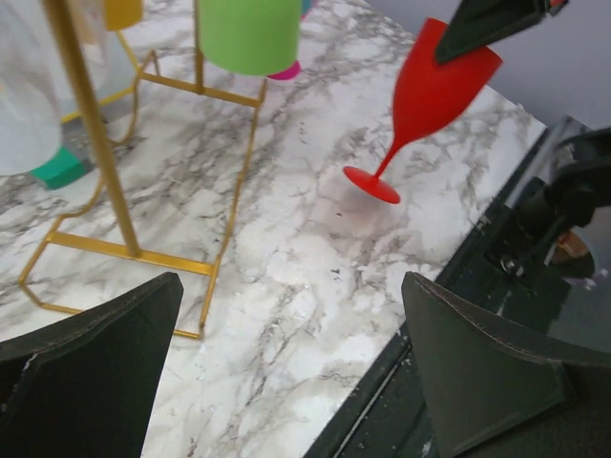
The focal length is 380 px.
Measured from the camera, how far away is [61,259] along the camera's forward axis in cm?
36.7

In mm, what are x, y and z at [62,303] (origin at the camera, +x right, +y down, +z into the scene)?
(-230, 66, 347)

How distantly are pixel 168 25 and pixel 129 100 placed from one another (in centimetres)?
18.2

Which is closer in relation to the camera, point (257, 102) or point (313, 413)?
point (313, 413)

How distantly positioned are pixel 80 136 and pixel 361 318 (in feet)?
1.280

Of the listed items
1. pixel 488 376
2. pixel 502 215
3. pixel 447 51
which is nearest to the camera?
pixel 488 376

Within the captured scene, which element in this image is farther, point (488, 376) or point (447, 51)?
point (447, 51)

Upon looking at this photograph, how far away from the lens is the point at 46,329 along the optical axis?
89 mm

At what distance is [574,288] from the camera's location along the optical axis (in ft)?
1.610

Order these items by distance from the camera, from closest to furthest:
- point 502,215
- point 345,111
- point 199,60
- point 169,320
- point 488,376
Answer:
point 488,376 → point 169,320 → point 199,60 → point 502,215 → point 345,111

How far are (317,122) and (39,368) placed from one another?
0.513 meters

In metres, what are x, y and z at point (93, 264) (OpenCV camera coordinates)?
(-0.215, 0.031, 0.371)

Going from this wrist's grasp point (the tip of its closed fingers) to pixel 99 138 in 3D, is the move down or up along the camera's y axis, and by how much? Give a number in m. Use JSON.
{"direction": "up", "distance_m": 0.074}

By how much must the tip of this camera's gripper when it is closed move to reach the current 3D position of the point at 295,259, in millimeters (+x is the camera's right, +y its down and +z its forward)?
(-8, 10, 275)

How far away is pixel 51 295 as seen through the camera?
0.348 metres

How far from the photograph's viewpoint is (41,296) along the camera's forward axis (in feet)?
1.134

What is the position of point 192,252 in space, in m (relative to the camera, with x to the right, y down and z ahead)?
(-0.125, 0.020, 0.401)

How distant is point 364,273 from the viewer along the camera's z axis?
1.426ft

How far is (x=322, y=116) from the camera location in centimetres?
55.2

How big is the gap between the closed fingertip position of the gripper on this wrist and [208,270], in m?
0.216

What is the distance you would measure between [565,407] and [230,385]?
328mm

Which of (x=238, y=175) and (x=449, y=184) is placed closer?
(x=238, y=175)

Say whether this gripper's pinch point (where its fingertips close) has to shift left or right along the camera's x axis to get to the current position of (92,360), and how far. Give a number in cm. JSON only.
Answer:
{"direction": "left", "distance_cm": 4.5}

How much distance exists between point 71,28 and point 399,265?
0.382 m

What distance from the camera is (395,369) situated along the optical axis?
0.386 metres

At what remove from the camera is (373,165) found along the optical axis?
526mm

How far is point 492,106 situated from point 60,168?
2.206 feet
